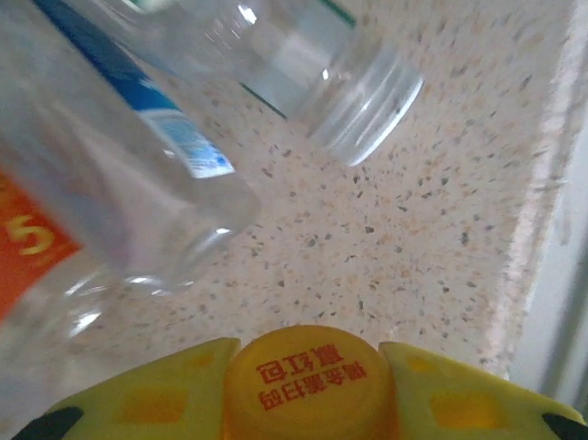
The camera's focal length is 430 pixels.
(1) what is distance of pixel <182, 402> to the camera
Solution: About 7.0 cm from the camera.
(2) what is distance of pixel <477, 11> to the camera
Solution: About 14.9 cm from the camera.
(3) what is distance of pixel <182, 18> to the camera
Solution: About 11.9 cm from the camera.
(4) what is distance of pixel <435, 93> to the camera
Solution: About 15.9 cm from the camera.
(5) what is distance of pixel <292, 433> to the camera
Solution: About 6.7 cm from the camera.
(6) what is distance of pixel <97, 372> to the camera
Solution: About 22.0 cm from the camera.
